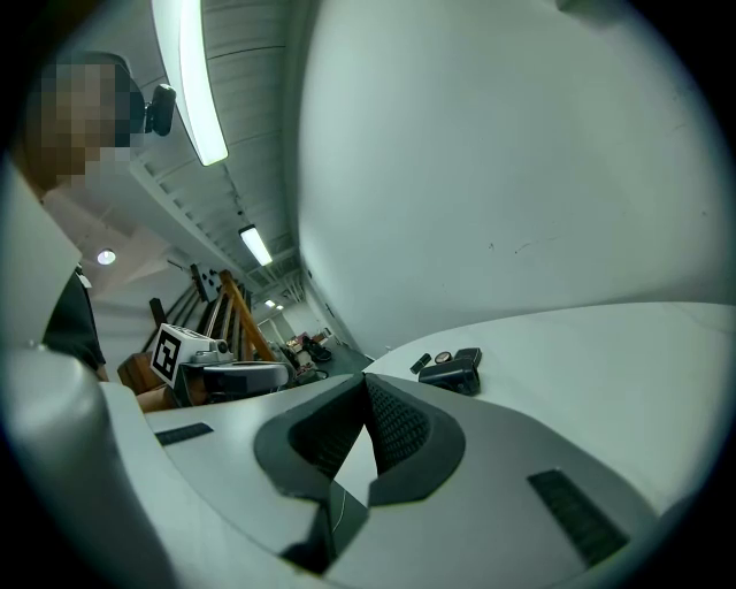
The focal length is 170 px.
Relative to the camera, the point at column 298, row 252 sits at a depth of 134 inches.
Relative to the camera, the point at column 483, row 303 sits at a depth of 20 inches.
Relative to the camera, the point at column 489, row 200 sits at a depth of 14 inches.
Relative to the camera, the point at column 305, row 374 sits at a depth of 100 inches.
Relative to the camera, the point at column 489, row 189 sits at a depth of 13 inches.
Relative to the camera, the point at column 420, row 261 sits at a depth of 27 inches.
